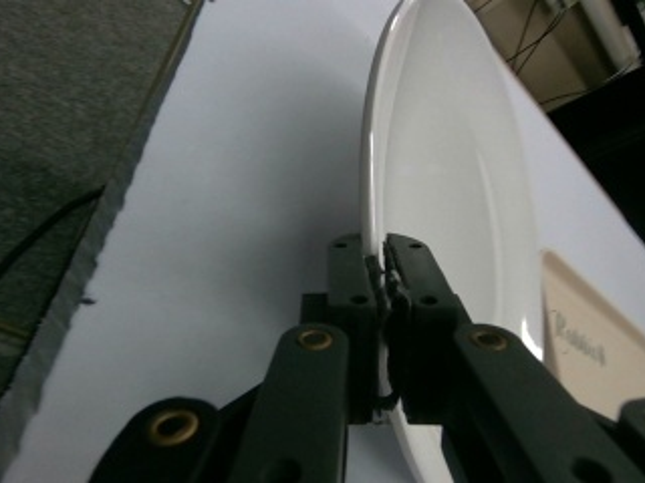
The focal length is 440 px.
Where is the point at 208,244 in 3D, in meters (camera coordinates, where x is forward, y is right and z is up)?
(0.126, -0.032, -0.001)

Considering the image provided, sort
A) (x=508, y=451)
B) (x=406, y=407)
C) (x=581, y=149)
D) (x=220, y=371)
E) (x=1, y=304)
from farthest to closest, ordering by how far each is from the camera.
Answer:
(x=581, y=149), (x=1, y=304), (x=220, y=371), (x=406, y=407), (x=508, y=451)

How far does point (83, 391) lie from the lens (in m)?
0.092

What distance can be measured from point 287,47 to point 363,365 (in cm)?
15.4

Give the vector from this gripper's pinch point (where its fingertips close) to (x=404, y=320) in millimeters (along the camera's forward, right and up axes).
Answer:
(-31, 2, -8)

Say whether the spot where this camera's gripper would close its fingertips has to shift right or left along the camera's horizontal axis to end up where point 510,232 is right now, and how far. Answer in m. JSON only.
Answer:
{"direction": "right", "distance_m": 0.097}

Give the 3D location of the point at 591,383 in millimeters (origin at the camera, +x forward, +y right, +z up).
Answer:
(301, 191, -101)

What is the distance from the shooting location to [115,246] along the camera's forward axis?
108 millimetres

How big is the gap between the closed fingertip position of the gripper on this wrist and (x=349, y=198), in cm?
7.3

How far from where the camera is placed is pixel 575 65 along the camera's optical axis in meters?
1.288

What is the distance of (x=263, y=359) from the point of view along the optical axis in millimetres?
125

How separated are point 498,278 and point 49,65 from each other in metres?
0.794

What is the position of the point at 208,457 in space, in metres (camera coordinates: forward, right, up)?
(0.050, -0.013, -0.025)

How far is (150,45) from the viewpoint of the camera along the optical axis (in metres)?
0.883

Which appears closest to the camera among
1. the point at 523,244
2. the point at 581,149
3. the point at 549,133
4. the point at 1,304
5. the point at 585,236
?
the point at 523,244

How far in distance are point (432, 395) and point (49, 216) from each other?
712 mm

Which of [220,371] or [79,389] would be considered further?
[220,371]

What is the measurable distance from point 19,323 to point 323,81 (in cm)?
58.9

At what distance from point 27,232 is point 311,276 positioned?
63.0cm

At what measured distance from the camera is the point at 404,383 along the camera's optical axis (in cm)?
8.2

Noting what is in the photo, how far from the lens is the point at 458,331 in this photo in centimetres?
7.1

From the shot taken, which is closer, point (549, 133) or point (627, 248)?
point (549, 133)

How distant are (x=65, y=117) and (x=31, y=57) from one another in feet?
0.354

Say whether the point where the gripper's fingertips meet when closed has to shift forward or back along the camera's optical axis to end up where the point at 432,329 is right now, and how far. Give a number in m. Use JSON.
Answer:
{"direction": "back", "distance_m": 0.035}

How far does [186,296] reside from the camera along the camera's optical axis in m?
0.116

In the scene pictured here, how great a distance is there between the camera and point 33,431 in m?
0.084

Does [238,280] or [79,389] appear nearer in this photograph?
[79,389]
